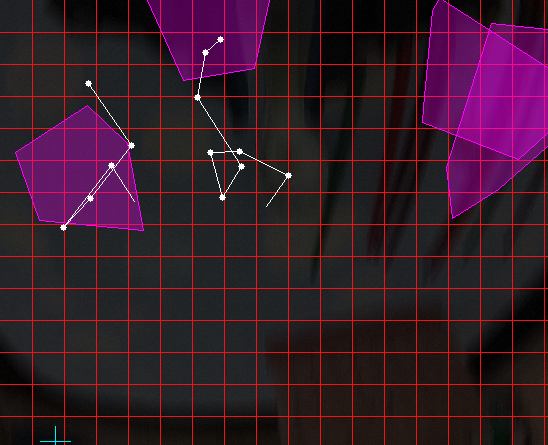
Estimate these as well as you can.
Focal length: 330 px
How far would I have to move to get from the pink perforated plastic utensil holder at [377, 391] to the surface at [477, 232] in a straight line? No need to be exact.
156 mm
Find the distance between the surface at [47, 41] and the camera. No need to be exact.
108 mm
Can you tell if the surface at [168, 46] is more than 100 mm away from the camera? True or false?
False
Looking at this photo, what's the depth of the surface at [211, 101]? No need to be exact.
144 mm
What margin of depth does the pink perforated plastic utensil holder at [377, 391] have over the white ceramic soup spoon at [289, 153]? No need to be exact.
78 mm
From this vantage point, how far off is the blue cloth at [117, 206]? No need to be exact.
172 mm
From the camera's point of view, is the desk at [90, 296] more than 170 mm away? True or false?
True
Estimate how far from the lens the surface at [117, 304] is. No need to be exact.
228 mm
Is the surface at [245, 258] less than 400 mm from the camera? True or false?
True
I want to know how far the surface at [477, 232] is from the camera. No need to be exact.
237 mm
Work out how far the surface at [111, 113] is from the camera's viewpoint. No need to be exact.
138 mm
